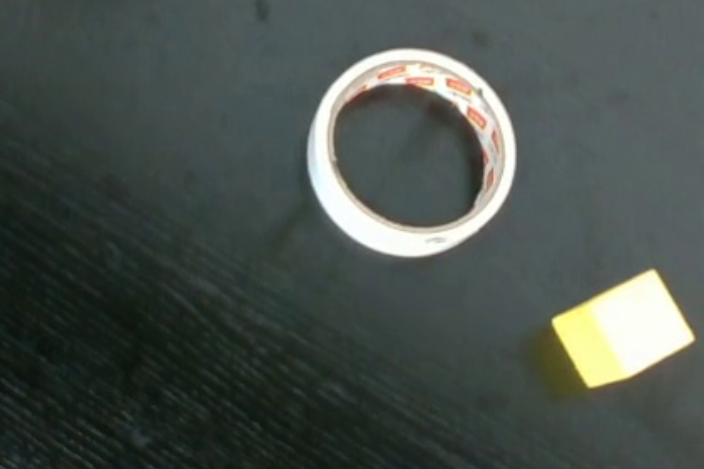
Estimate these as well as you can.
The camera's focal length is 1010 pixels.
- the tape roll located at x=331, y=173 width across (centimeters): 10
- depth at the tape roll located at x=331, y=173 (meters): 0.45
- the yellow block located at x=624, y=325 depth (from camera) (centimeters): 44
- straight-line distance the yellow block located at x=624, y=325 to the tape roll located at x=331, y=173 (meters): 0.14
